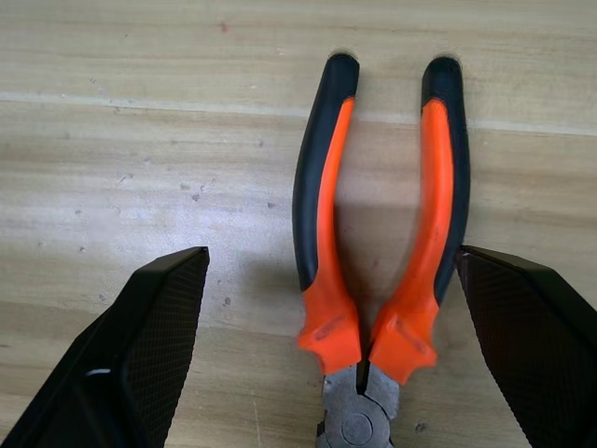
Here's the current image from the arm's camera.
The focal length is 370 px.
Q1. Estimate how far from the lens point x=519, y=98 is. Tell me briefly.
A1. Estimated at 13.5 cm.

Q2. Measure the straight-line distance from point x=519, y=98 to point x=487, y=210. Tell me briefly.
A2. It comes to 4.4 cm.

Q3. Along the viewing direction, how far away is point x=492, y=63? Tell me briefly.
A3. Its depth is about 13.7 cm.

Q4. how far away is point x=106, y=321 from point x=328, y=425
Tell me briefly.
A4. Roughly 7.9 cm in a straight line.

